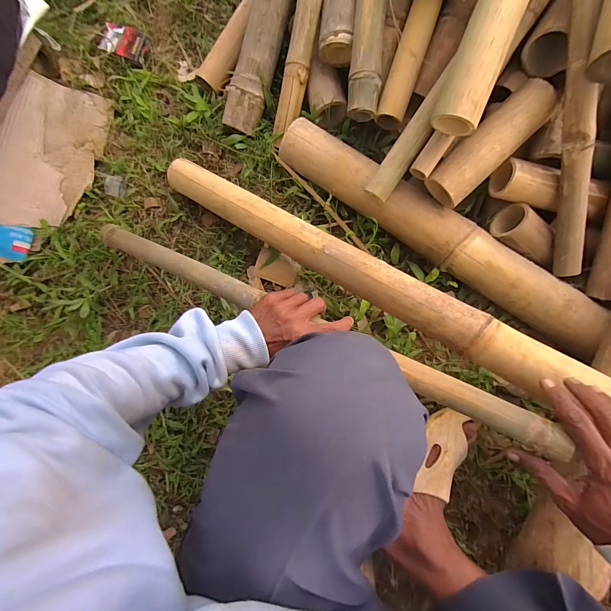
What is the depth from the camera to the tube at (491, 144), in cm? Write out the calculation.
Edge pixels: (434, 197), (552, 85)
True size across the view ≈ 24.4 cm
Size in pixels = √((552 − 434)² + (197 − 85)²) = 163 px
Focal length ≈ 320 px
Depth = focal length × true size / size in pixels = 320 × 24.4 / 163 = 47.9 cm
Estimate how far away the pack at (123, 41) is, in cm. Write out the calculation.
Edge pixels: (103, 34), (148, 50)
True size across the view ≈ 10.0 cm
Size in pixels = √((148 − 103)² + (50 − 34)²) = 48 px
Depth = focal length × true size / size in pixels = 320 × 10.0 / 48 = 66.7 cm
